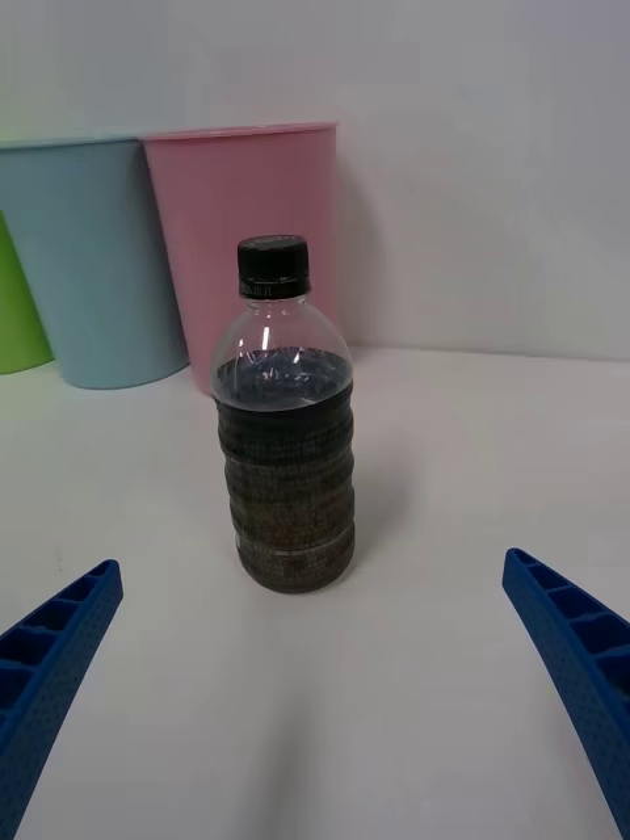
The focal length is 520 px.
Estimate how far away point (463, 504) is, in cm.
34.0
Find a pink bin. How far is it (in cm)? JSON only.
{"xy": [261, 222], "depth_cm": 39.3}
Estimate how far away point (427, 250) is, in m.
0.51
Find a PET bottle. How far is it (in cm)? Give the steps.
Position in the image: (284, 432)
Endpoints: (219, 416), (352, 413)
Size in the image = √((352 - 219)² + (416 - 413)²) = 133 px
Actual size ≈ 6.4 cm
Depth = focal length · actual size / size in the image = 520 · 6.4 / 133 = 25.0 cm
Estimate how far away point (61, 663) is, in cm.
10.2
